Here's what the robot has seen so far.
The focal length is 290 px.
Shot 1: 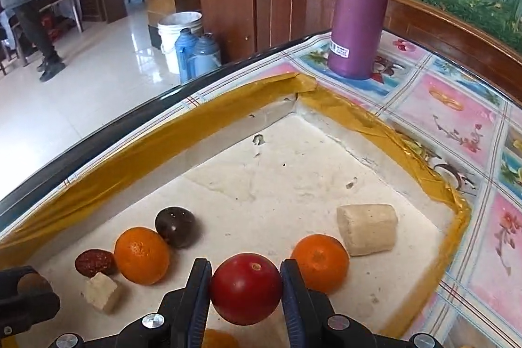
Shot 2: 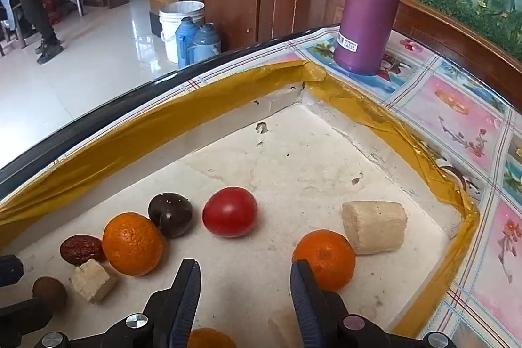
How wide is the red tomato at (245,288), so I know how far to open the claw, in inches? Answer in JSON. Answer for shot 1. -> {"value_in": 1.1}
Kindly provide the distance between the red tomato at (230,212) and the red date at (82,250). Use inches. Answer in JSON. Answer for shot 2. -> {"value_in": 3.6}
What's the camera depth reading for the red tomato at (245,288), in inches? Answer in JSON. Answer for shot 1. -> {"value_in": 4.0}
